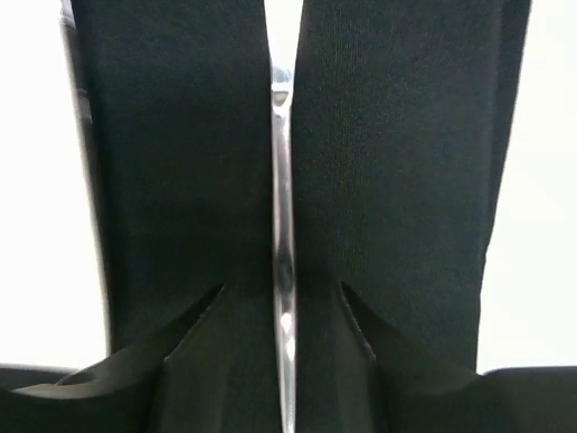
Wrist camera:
Prompt: depth from camera for the black mat seen at (396, 131)
(A) 25.3 centimetres
(B) 14.4 centimetres
(C) 8.2 centimetres
(D) 44.4 centimetres
Response: (B) 14.4 centimetres

Prompt: Which has more distance from the camera: the spot at (77, 69) or the spot at (301, 346)?
(A) the spot at (301, 346)
(B) the spot at (77, 69)
Response: (A) the spot at (301, 346)

Prompt: distance from camera to the spot at (336, 225)?
(A) 15.3 centimetres
(B) 6.2 centimetres
(C) 9.7 centimetres
Response: (A) 15.3 centimetres

Prompt: At what distance from the camera does the knife seen at (281, 187) appear?
(A) 34.5 centimetres
(B) 14.8 centimetres
(C) 22.6 centimetres
Response: (B) 14.8 centimetres

Prompt: Compute the depth of the spot at (322, 17) in camera coordinates.
(A) 13.5 centimetres
(B) 25.8 centimetres
(C) 49.1 centimetres
(D) 7.1 centimetres
Response: (A) 13.5 centimetres

Prompt: How far away does the spot at (274, 143) sit from the point where this was shot?
(A) 14.5 centimetres
(B) 7.4 centimetres
(C) 3.8 centimetres
Response: (A) 14.5 centimetres

Prompt: How far away from the viewer does the spot at (355, 175) sit?
(A) 42.3 centimetres
(B) 21.0 centimetres
(C) 29.8 centimetres
(D) 14.8 centimetres
Response: (D) 14.8 centimetres

Prompt: What is the distance between the camera and the spot at (398, 248)?
(A) 57.1 centimetres
(B) 36.8 centimetres
(C) 23.8 centimetres
(D) 15.3 centimetres
Response: (D) 15.3 centimetres

